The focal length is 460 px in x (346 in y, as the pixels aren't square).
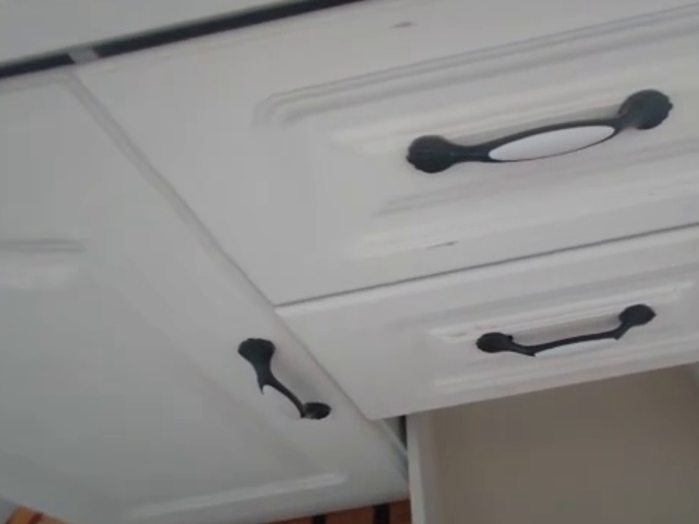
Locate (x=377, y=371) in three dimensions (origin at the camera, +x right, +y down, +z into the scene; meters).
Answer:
(0.026, 0.120, 0.386)

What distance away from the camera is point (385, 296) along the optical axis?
0.328 meters

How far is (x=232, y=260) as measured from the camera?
0.310 m

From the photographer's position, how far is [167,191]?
0.902ft

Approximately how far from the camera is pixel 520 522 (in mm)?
543

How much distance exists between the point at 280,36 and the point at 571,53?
13.0cm

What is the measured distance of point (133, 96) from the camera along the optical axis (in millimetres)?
233

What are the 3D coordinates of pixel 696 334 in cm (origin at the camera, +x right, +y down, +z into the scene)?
(29.6, 8.4, 34.2)

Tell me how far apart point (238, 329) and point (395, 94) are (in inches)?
9.77

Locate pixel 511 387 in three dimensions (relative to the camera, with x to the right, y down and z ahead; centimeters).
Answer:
(14.9, 15.3, 40.1)

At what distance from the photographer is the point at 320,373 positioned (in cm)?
39.4

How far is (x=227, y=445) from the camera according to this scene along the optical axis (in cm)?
50.4

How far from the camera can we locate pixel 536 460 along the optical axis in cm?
57.6

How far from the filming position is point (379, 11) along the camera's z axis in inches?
7.55
